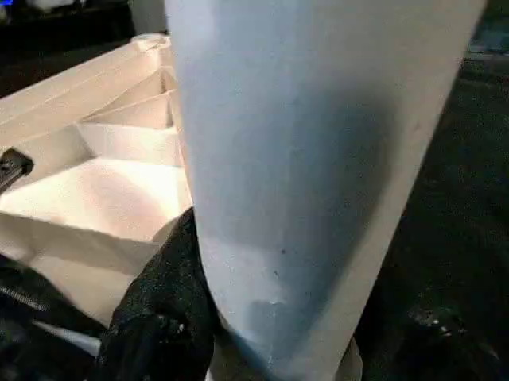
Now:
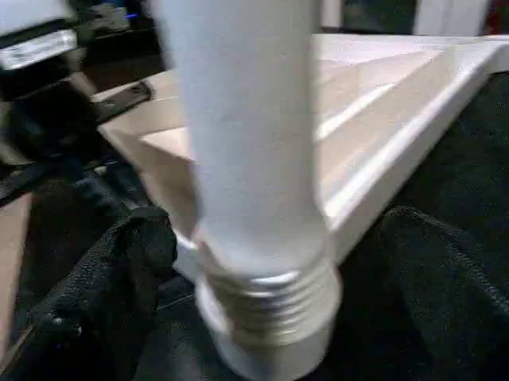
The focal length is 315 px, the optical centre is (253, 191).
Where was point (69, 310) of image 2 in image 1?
on the gripper
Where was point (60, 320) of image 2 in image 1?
on the gripper
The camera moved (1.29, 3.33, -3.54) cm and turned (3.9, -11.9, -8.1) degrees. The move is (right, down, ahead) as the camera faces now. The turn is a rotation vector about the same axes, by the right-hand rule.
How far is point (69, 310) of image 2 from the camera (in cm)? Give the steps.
Same point in image 1: it moves with the camera, so can't triangulate
Estimated depth ~ 5.7 cm
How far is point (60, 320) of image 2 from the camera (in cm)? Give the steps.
Same point in image 1: it moves with the camera, so can't triangulate
Estimated depth ~ 5.5 cm
